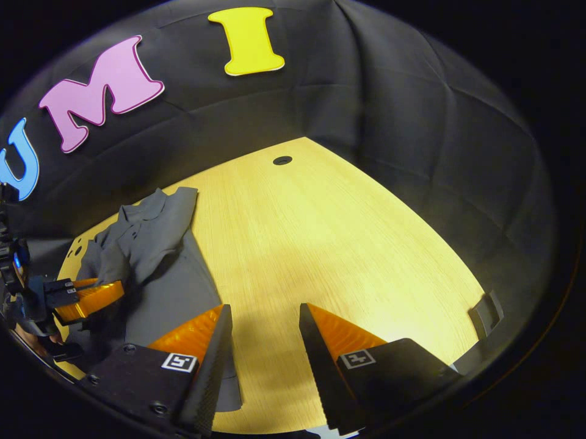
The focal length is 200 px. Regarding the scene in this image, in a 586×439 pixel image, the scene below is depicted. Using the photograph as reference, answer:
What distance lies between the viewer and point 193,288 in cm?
24.2

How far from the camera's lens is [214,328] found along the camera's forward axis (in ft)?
0.325

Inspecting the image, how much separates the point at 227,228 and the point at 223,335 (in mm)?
256

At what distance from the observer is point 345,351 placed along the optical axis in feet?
0.254

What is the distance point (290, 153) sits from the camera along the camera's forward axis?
1.731 feet

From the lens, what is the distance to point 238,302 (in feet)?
0.723

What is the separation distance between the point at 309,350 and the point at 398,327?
134mm

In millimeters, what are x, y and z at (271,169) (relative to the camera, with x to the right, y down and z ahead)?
(-49, -140, 472)

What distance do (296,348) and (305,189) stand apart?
30.5 centimetres

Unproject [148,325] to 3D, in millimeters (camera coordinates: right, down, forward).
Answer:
(-202, 178, 186)

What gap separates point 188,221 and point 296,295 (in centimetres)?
27.3

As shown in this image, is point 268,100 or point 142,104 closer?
point 142,104

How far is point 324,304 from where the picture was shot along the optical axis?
0.664ft

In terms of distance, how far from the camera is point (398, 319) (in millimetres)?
167

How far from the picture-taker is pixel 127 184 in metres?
0.447

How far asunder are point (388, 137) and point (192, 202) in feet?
1.934

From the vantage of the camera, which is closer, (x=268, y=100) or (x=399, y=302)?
(x=399, y=302)

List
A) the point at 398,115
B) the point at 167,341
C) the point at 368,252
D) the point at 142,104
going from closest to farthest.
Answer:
the point at 167,341, the point at 368,252, the point at 142,104, the point at 398,115

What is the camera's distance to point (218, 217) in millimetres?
364

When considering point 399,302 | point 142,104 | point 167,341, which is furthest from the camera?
point 142,104

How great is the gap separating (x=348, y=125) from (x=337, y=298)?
613 millimetres

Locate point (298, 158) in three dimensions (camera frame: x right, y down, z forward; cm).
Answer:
(1.8, -17.9, 49.1)

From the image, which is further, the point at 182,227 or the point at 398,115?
the point at 398,115
